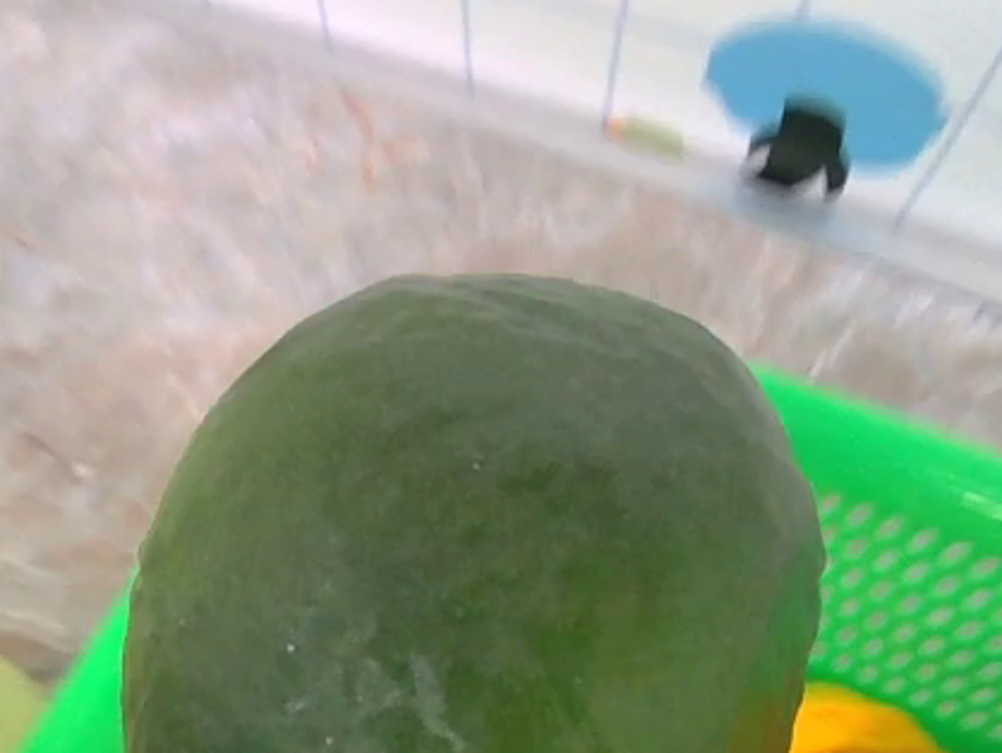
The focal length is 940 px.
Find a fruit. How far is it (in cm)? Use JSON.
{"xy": [468, 607], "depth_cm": 5.8}
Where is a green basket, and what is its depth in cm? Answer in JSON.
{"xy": [996, 583], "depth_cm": 21.6}
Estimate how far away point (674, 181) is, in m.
0.40
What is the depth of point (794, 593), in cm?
6.4
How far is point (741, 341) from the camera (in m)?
0.34
